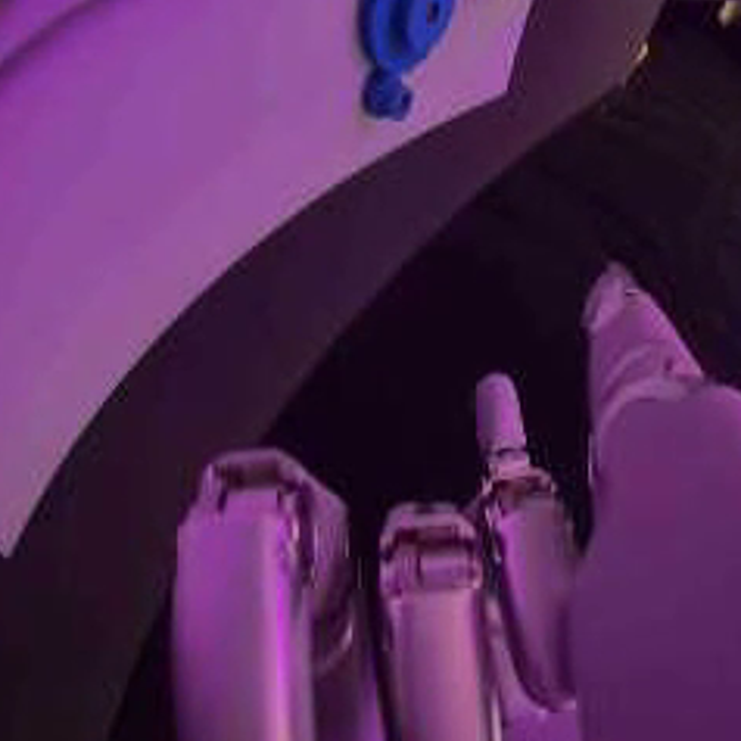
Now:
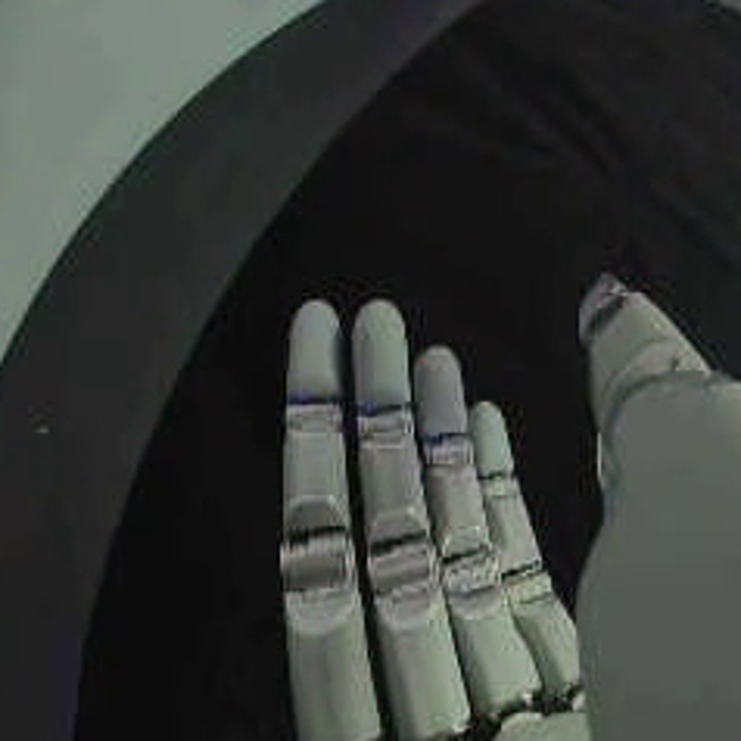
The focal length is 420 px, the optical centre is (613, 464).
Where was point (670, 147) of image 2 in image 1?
[715, 275]
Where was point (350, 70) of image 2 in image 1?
[431, 194]
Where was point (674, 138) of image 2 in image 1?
[719, 266]
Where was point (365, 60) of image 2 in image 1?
[445, 186]
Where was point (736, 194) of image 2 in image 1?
out of view
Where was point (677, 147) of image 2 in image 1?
[721, 275]
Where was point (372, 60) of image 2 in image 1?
[450, 186]
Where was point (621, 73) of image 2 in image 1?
[670, 201]
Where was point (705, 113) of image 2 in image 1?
out of view
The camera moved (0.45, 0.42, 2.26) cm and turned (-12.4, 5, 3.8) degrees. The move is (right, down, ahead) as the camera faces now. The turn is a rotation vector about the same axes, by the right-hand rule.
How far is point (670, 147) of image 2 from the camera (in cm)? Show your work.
In image 1: (715, 275)
Lens distortion: too large to triangulate
Estimated depth ~ 98.5 cm
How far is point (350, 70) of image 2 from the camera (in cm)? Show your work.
In image 1: (431, 194)
Lens distortion: too large to triangulate
Estimated depth ~ 21.6 cm
